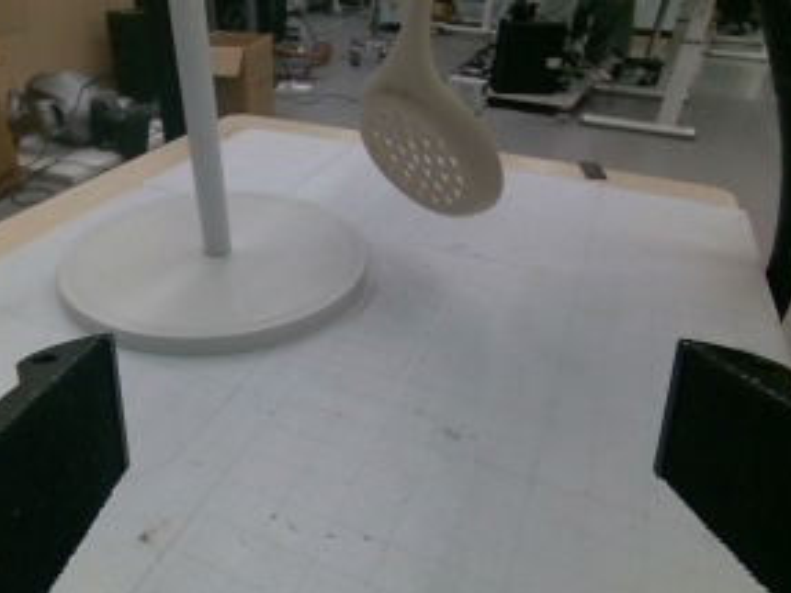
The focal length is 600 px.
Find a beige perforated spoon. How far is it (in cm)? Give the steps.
Pixel: (425, 139)
Edges: (390, 55), (460, 215)
Span in pixels = sqrt((460 - 390)^2 + (215 - 55)^2) = 175 px
Physical span ≈ 10.2 cm
Depth = focal length * physical span / span in pixels = 600 * 10.2 / 175 = 35.0 cm
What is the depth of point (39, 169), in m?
2.211
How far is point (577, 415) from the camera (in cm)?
30.6
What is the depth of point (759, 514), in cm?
6.9
